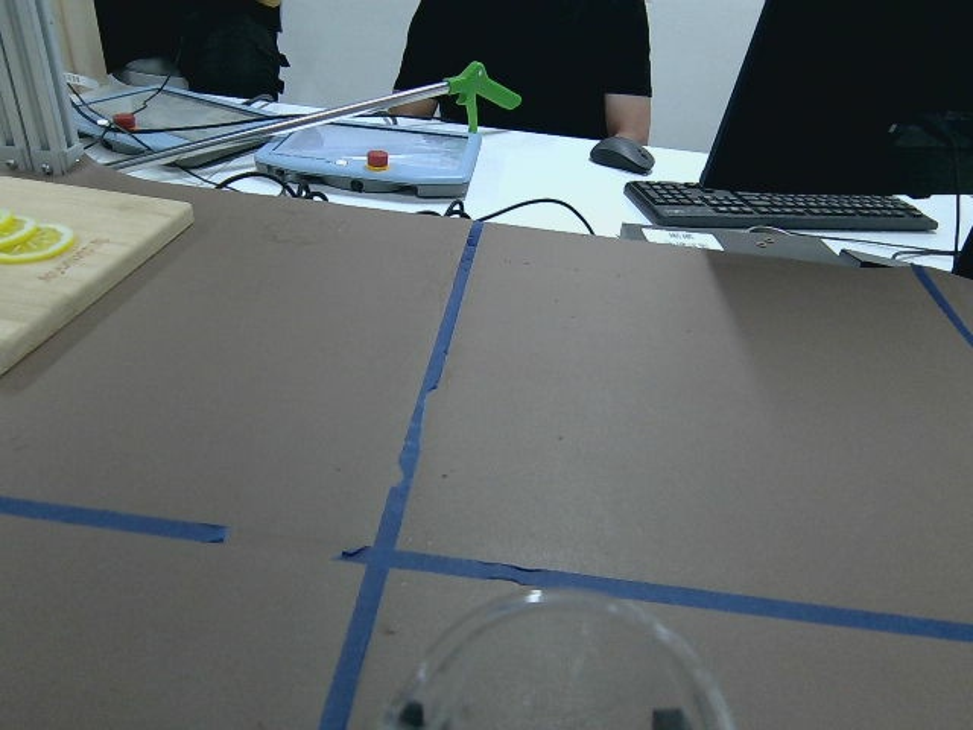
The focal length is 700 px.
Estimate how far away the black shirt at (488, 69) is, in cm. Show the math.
True span ≈ 49.8 cm
Edge pixels: (400, 69), (649, 69)
Span in pixels = 649 - 400 = 249 px
Distance = focal length * true span / span in pixels = 700 * 49.8 / 249 = 140.0 cm
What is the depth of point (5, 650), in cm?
26.3
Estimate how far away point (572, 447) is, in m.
0.394
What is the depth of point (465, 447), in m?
0.386
